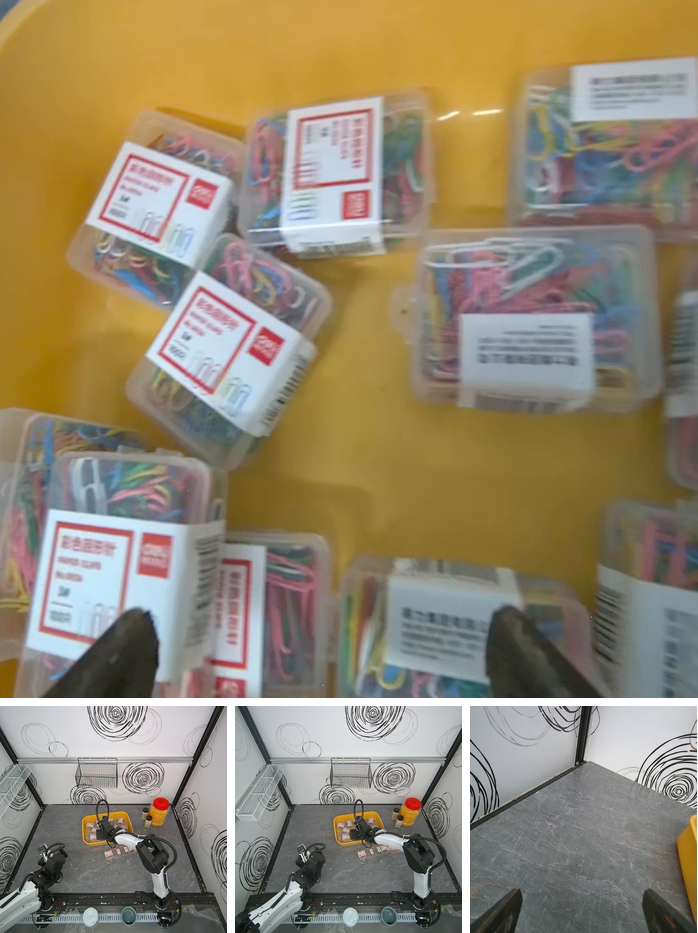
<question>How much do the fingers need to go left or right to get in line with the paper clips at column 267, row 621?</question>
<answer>Left: 0.7 in.</answer>
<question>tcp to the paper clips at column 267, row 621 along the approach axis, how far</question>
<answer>About 1.2 in.</answer>
